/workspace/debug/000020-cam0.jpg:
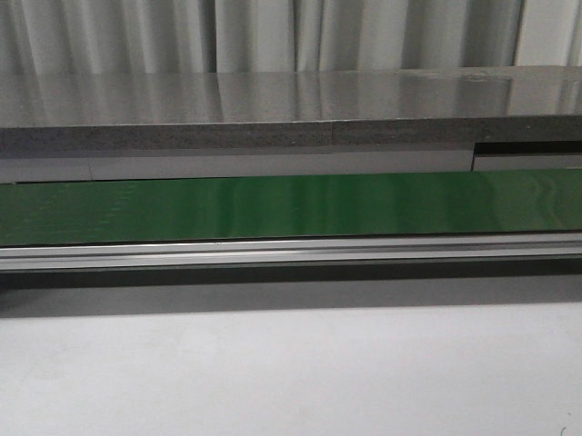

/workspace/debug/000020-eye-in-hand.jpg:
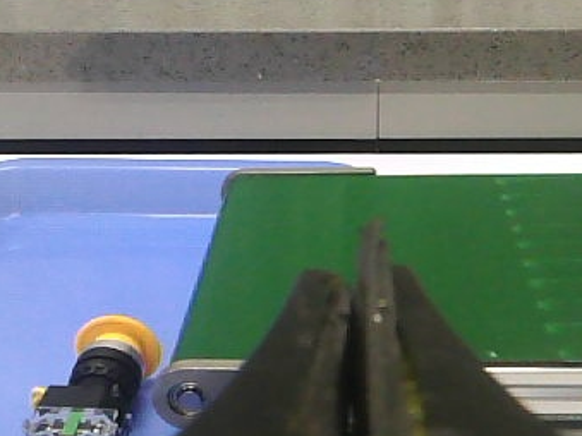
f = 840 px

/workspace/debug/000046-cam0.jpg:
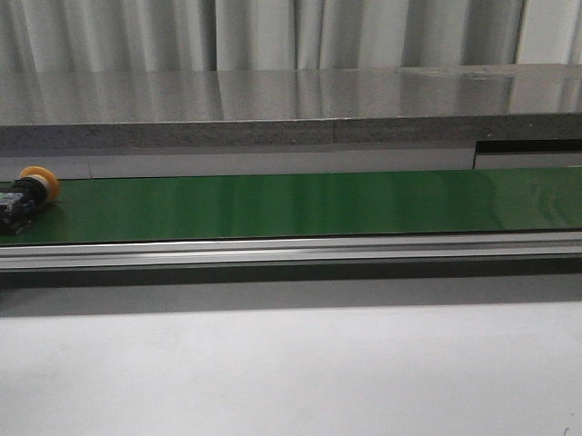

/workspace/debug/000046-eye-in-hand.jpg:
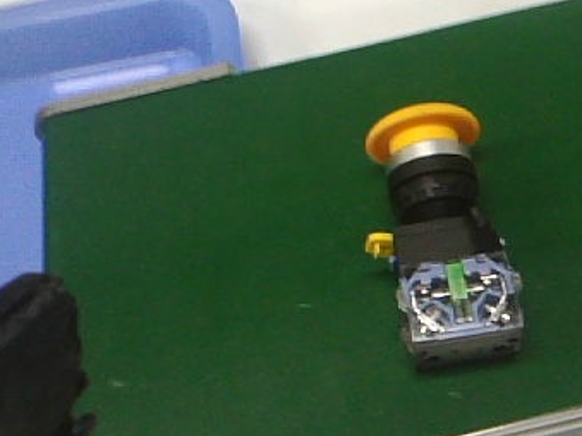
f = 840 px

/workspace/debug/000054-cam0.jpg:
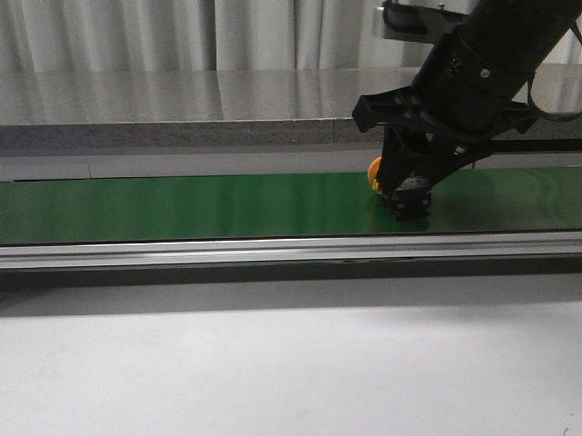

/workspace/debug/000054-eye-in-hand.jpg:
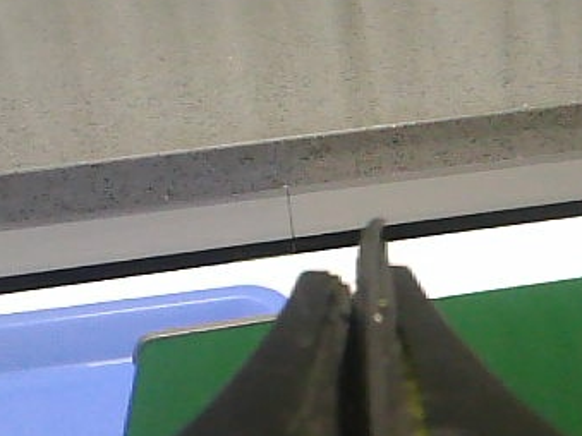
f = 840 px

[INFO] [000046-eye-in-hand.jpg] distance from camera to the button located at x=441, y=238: 257 mm
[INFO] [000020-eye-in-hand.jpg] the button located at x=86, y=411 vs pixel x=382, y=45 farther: pixel x=382, y=45
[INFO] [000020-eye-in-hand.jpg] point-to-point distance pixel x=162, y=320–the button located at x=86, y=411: 101 mm
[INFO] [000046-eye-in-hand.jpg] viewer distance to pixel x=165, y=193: 308 mm
